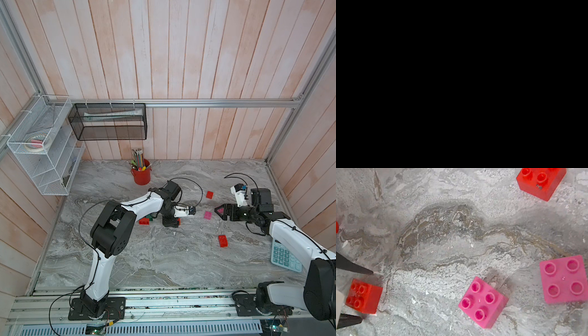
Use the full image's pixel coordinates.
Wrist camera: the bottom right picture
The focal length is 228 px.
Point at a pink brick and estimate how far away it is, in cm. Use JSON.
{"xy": [483, 301], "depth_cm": 20.4}
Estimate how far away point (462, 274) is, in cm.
24.2
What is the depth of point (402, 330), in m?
0.26
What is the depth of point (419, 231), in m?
0.28
